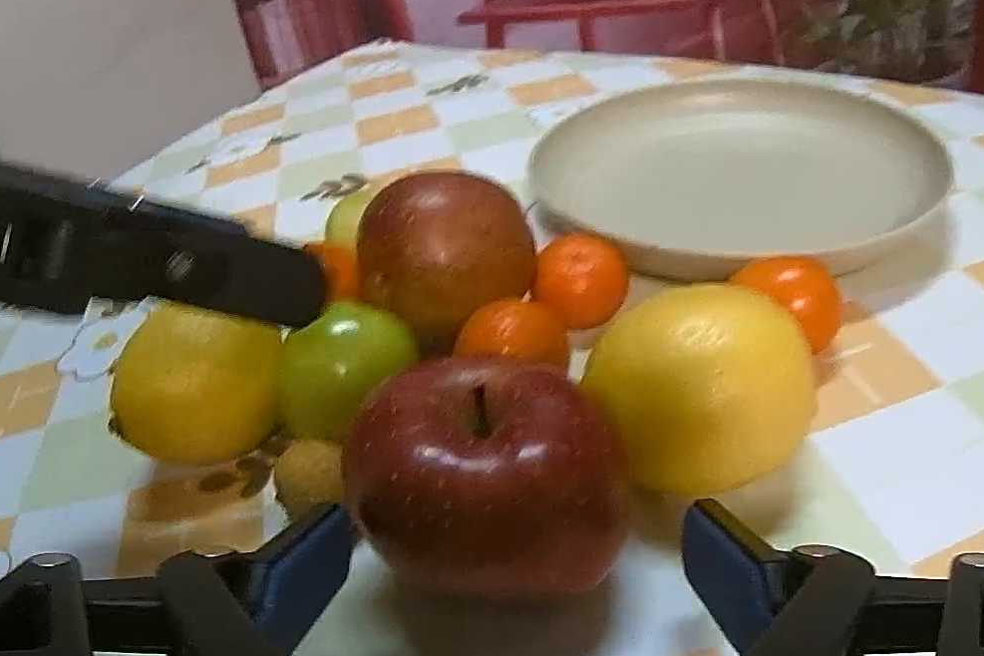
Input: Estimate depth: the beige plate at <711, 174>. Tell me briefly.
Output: Roughly 13.9 inches.
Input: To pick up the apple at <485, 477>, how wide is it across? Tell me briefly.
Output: roughly 2.5 inches
